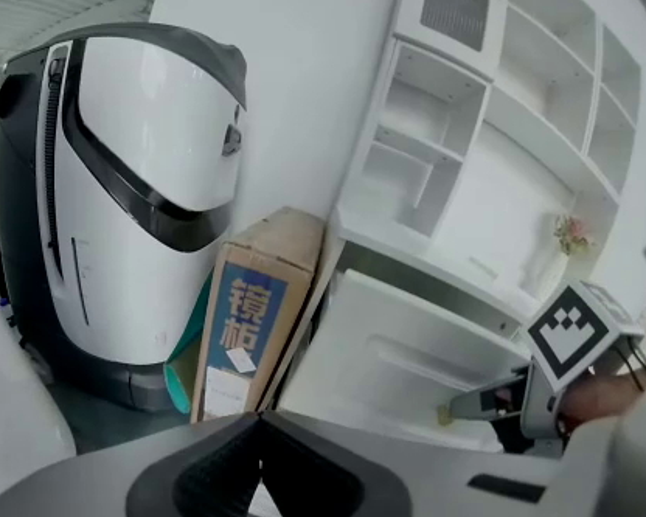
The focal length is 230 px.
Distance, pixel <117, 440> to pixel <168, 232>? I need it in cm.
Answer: A string stretched from pixel <117, 440> to pixel <168, 232> would measure 66.4cm.
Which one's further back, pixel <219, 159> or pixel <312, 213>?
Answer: Comparing pixel <312, 213> and pixel <219, 159>, the more distant object is pixel <312, 213>.
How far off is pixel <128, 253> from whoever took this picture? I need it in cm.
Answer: The camera sees pixel <128, 253> at a depth of 37.1cm.
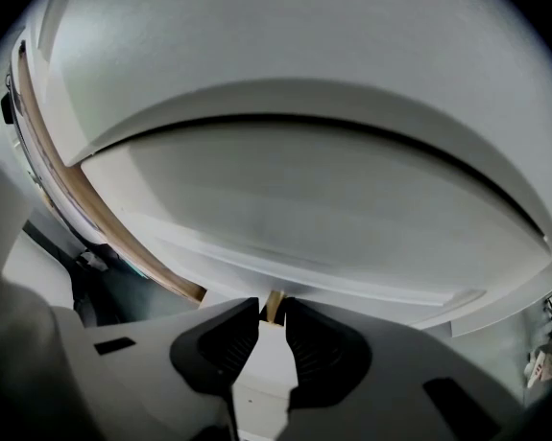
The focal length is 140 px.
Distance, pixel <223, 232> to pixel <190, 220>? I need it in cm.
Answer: A string stretched from pixel <223, 232> to pixel <190, 220> would measure 2.5cm.
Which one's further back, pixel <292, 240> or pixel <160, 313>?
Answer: Comparing pixel <160, 313> and pixel <292, 240>, the more distant object is pixel <160, 313>.
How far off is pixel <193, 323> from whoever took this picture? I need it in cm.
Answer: The camera sees pixel <193, 323> at a depth of 5.7cm.
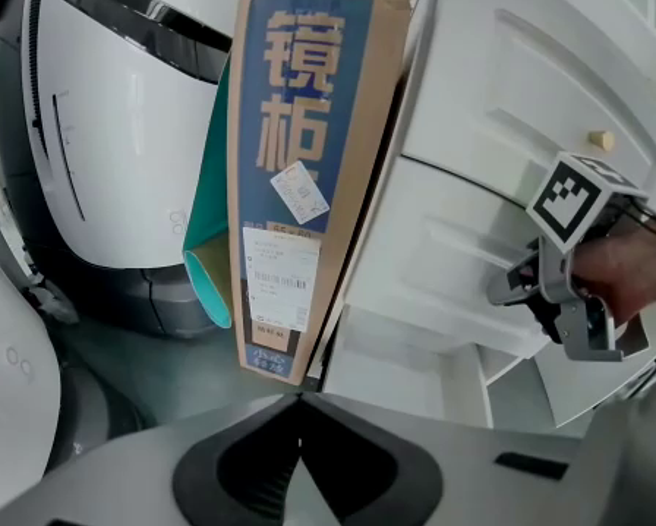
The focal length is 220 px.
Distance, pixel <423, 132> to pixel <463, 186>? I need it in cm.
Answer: A string stretched from pixel <423, 132> to pixel <463, 186> would measure 7.2cm.
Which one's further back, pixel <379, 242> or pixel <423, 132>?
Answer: Comparing pixel <423, 132> and pixel <379, 242>, the more distant object is pixel <379, 242>.
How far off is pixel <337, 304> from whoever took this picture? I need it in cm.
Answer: The camera sees pixel <337, 304> at a depth of 34.0cm.
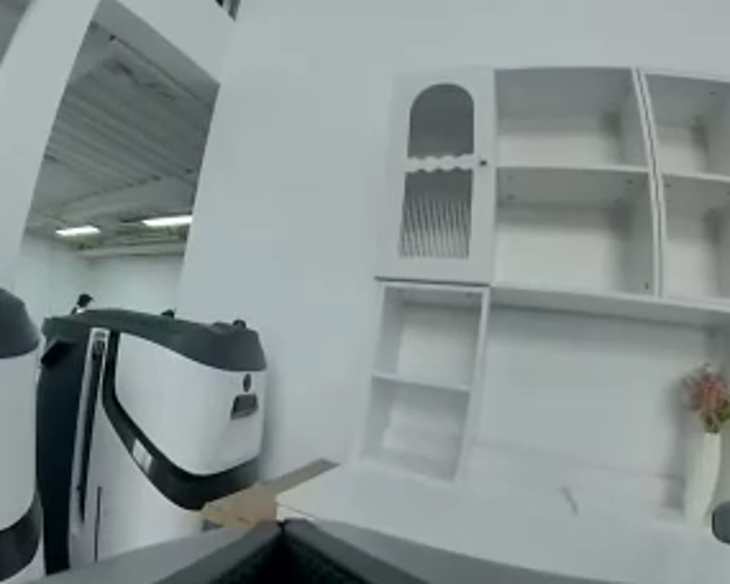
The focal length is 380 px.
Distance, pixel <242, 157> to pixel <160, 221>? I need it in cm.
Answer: A string stretched from pixel <242, 157> to pixel <160, 221> would measure 341.0cm.
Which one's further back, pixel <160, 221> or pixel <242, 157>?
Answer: Comparing pixel <242, 157> and pixel <160, 221>, the more distant object is pixel <160, 221>.
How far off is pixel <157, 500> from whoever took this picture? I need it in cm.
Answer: The camera sees pixel <157, 500> at a depth of 77.6cm.
